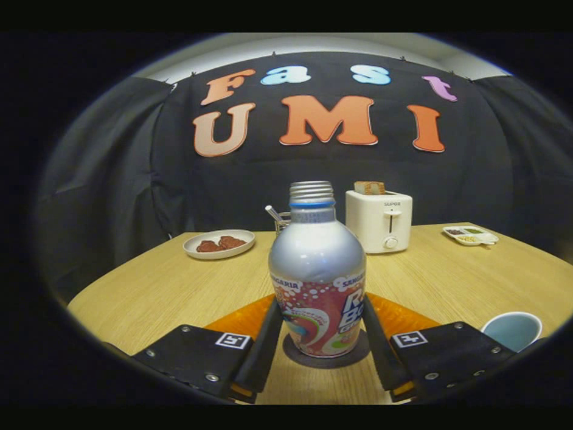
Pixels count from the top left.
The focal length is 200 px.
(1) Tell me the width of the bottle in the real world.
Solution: 2.2 inches.
